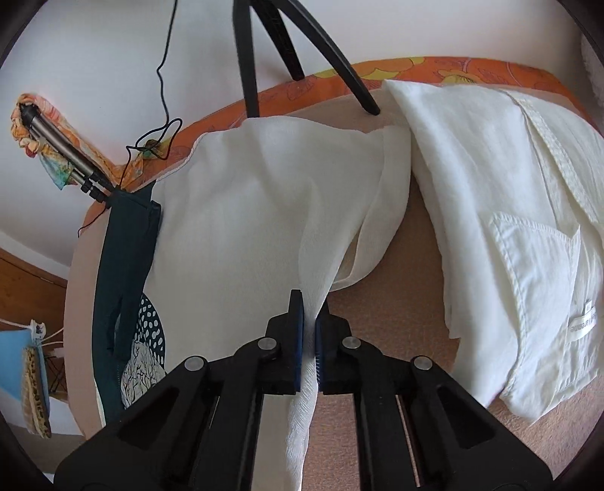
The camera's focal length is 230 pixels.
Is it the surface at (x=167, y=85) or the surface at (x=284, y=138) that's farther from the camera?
surface at (x=167, y=85)
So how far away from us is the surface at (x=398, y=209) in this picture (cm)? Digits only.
13.3
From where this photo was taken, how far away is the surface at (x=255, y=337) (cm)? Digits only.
14.3
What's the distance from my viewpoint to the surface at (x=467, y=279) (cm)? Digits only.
7.4
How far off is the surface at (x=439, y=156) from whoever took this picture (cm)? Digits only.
9.6
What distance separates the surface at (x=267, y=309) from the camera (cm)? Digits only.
14.8
